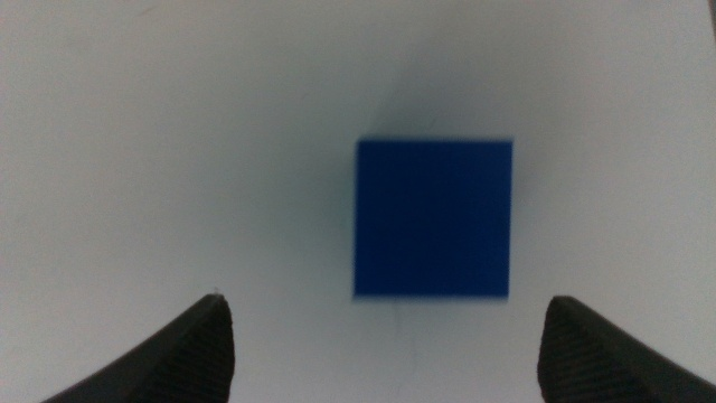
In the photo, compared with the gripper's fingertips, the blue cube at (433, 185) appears higher.
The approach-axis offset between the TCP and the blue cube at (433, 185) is 7.3 centimeters.
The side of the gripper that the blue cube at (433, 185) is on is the right.
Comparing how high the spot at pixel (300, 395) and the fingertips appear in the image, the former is lower.
